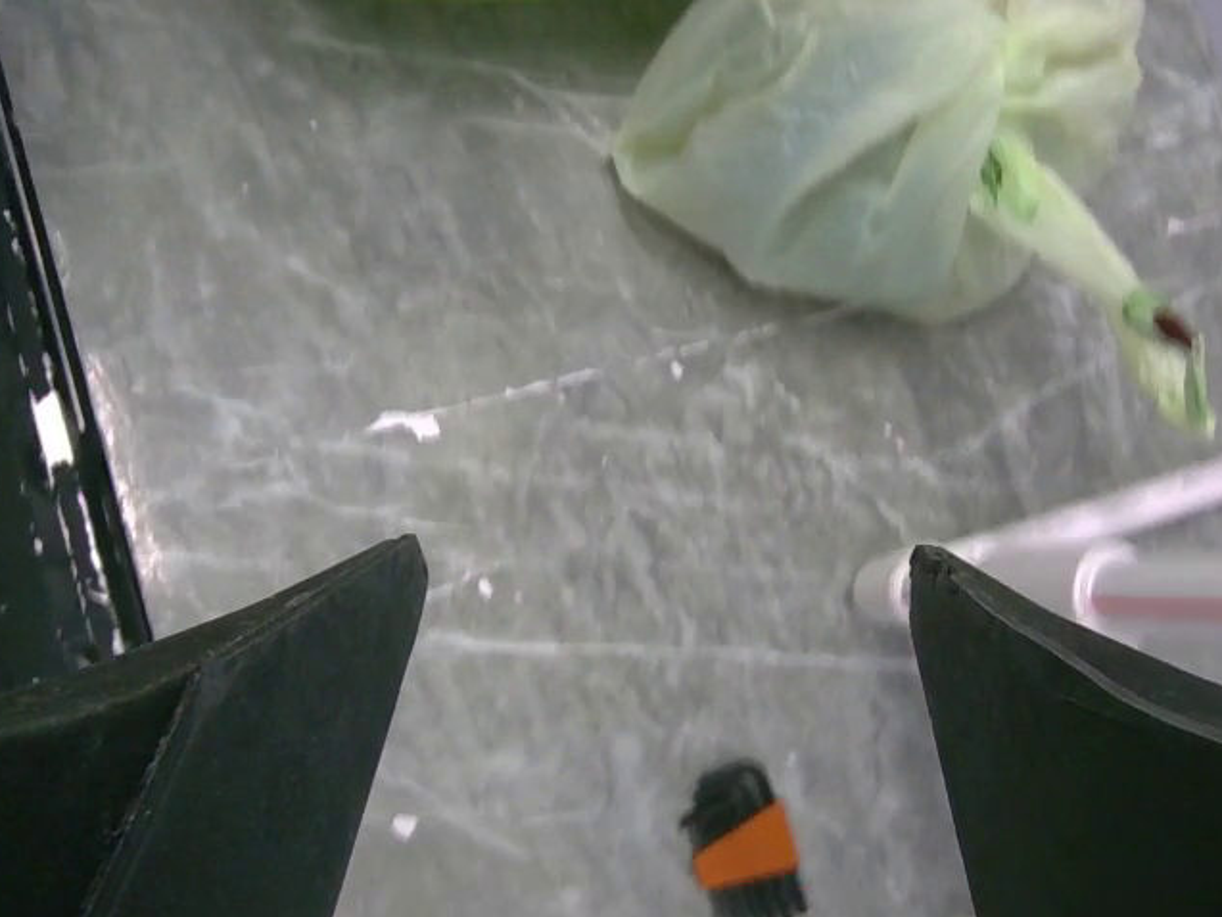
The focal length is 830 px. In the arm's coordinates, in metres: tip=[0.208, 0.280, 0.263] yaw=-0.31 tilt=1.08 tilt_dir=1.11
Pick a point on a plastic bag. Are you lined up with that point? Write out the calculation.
Plastic bag: pixel (866, 139)
Spot straight below the gripper: (536, 596)
Offset right in the picture ≈ 0.120 m
Offset up in the picture ≈ 0.187 m
Picture right, in the arm's axes = (cos(yaw), sin(yaw)) = (cos(-0.31), sin(-0.31)) = (0.952, -0.305)
Picture up, in the arm's axes = (-sin(yaw), cos(yaw)) = (0.305, 0.952)
Move = offset right × picture right + offset up × picture up = 0.120 × (0.952, -0.305) + 0.187 × (0.305, 0.952) = (0.171, 0.141) m
Goal = tip + move = (0.208, 0.280) + (0.171, 0.141) = (0.379, 0.421) m
Length of the move = √(0.171² + 0.141²) = 0.222 m
Lined up (within 0.02 m)? 0.222 ≥ 0.02, so no
